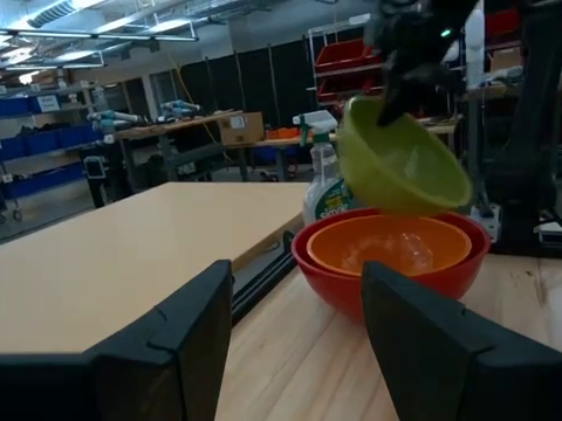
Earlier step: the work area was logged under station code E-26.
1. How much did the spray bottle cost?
The photo doesn't show its price, so I can't tell.
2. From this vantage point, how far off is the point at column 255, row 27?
5342 mm.
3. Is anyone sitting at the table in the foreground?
No, nobody is.
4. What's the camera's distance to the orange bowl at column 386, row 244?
608 mm.
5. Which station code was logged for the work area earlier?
E-26
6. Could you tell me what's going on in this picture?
In a workshop-like room, a yellow-green bowl is tilted above nested orange and red bowls on a wooden table, with a spray bottle behind them and dark gripper fingers in front.
